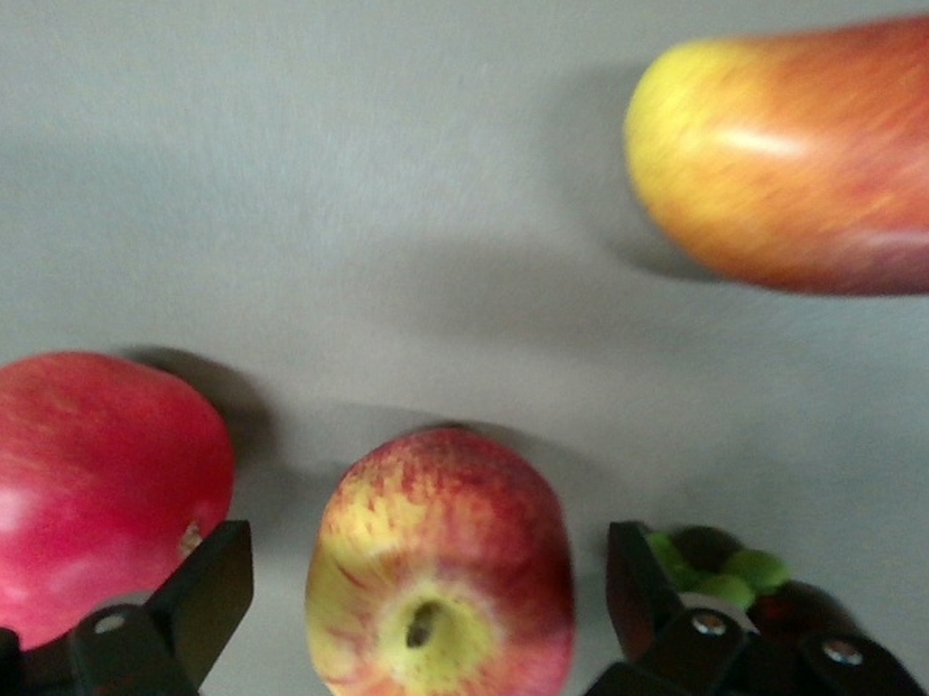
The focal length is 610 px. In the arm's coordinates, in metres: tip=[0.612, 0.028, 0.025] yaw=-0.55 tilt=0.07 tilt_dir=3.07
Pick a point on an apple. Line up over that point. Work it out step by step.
Apple: at (439, 564)
Going straight down, the gripper lands at: (429, 557)
Gap right in the image ~ 0.006 m
Gap up in the image ~ 0.014 m
Image right, in the arm's axes = (cos(yaw), sin(yaw)) = (cos(-0.55), sin(-0.55)) = (0.853, -0.523)
Image up, in the arm's axes = (-sin(yaw), cos(yaw)) = (0.523, 0.853)
Move = gap right * image right + gap up * image up = 0.006 * (0.853, -0.523) + 0.014 * (0.523, 0.853) = (0.012, 0.009) m
Goal = tip + move = (0.612, 0.028) + (0.012, 0.009) = (0.624, 0.037) m
Length of the move = sqrt(0.012**2 + 0.009**2) = 0.015 m
Already lined up (within 0.02 m)? 0.015 < 0.02, so yes
